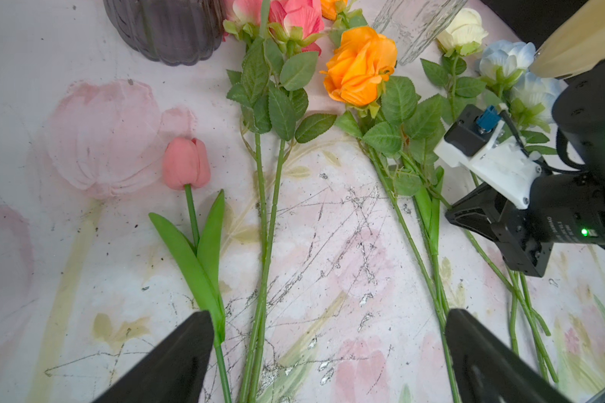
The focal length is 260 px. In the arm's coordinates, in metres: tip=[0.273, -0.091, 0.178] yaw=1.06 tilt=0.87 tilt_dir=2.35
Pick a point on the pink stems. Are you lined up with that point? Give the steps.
Pink stems: at (262, 234)
Going straight down, the gripper lands at: (274, 300)
Error right in the image ≈ -0.016 m
Error up in the image ≈ 0.055 m
Image right, in the arm's axes = (cos(yaw), sin(yaw)) = (cos(1.06), sin(1.06)) = (0.489, 0.872)
Image up, in the arm's axes = (-sin(yaw), cos(yaw)) = (-0.872, 0.489)
Move = error right × image right + error up × image up = -0.016 × (0.489, 0.872) + 0.055 × (-0.872, 0.489) = (-0.056, 0.013) m
Goal = tip + move = (0.273, -0.091) + (-0.056, 0.013) = (0.217, -0.078) m
Distance to move = √((-0.056)² + 0.013²) = 0.057 m
Lined up (within 0.02 m)? 0.057 ≥ 0.02, so no
